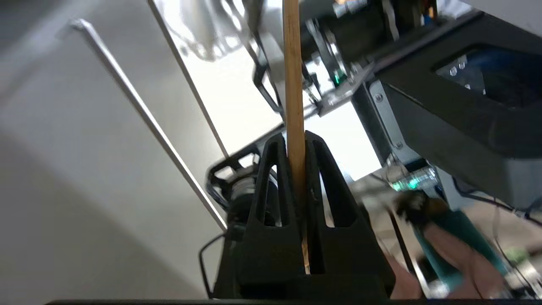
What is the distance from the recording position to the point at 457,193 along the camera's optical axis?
1.403ft

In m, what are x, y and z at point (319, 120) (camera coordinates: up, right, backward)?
(0.052, 0.072, -0.407)

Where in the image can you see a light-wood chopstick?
[291, 64]

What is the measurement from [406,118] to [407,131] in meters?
0.030

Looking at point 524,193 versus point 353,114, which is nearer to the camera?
point 524,193

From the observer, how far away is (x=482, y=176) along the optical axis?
0.762 ft

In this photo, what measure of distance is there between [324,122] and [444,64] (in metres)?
0.163

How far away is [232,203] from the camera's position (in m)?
0.411

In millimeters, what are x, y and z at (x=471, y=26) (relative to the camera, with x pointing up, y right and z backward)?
(159, 249, -335)

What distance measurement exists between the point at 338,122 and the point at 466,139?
197mm

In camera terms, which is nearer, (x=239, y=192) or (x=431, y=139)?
(x=431, y=139)

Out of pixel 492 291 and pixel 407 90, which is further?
pixel 492 291

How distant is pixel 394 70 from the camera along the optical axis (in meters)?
0.356

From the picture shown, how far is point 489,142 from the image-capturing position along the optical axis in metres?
0.205

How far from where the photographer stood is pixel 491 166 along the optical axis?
0.211m

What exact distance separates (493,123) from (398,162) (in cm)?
23.4

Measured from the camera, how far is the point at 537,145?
0.182 m

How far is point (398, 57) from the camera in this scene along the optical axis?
0.370 meters
